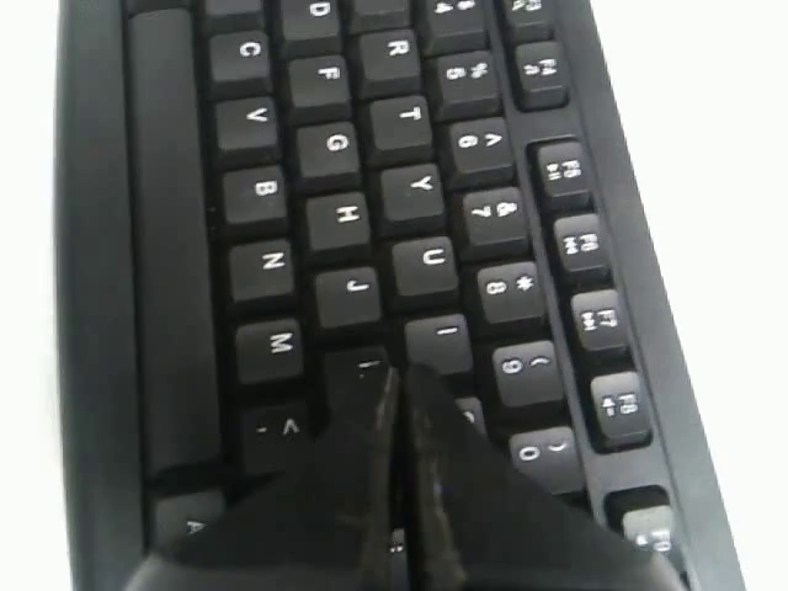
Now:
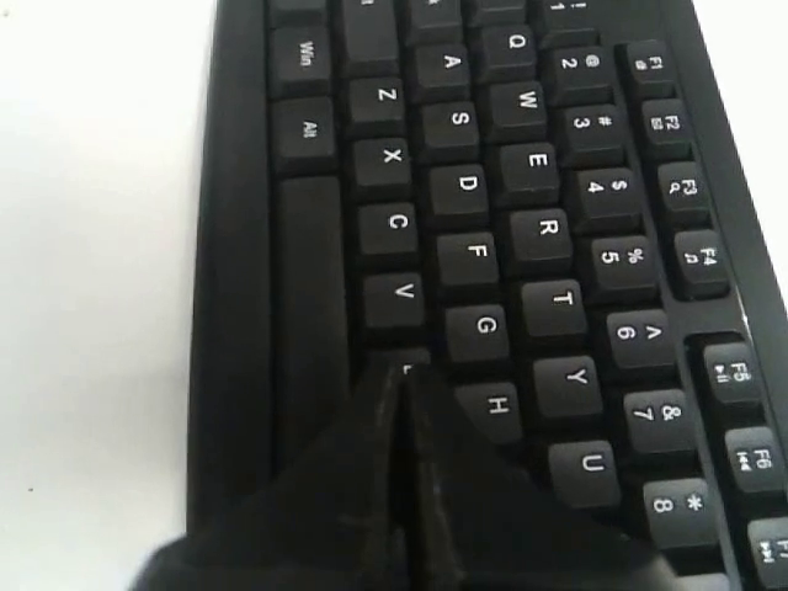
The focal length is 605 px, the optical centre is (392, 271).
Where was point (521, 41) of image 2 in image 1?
out of view
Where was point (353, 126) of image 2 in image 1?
out of view
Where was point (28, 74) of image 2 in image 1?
out of view
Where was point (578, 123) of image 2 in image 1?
out of view
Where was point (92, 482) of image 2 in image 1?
out of view
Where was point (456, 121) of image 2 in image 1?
out of view
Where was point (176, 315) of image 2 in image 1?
[39, 163]
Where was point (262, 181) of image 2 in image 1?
[112, 22]
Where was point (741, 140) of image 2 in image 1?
out of view
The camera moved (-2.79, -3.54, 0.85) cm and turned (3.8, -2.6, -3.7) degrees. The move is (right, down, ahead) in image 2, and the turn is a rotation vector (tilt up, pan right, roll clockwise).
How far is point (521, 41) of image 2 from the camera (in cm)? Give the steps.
Same point in image 1: out of view, so can't triangulate
Depth: about 17.3 cm
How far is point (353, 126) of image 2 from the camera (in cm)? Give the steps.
Same point in image 1: out of view, so can't triangulate
Depth: about 16.3 cm
